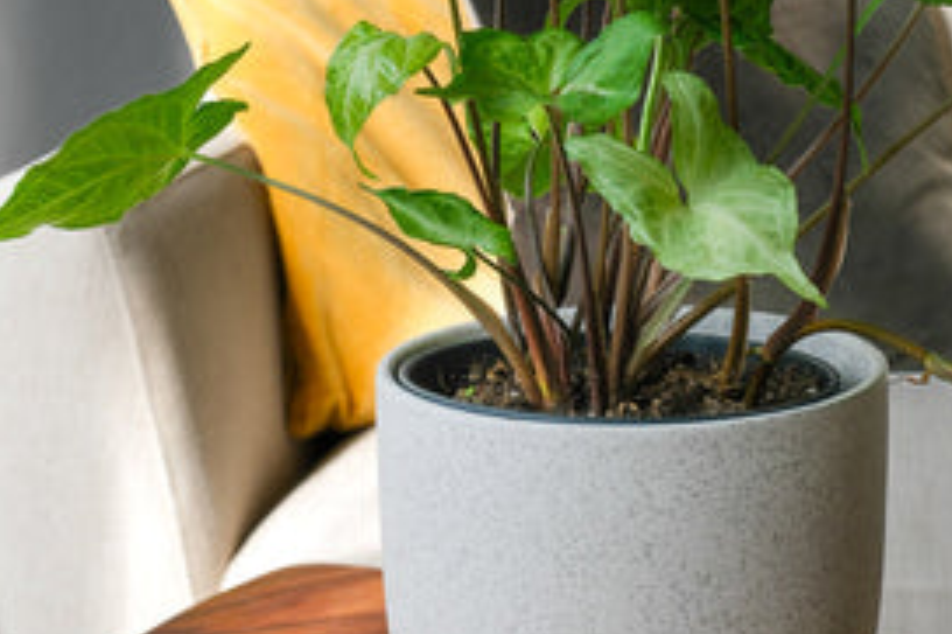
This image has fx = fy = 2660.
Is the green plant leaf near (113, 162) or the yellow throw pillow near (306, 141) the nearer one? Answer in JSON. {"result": "green plant leaf"}
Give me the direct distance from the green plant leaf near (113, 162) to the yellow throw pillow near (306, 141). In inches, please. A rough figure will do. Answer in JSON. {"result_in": 35}
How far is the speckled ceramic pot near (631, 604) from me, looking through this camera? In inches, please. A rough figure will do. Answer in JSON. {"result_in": 37}
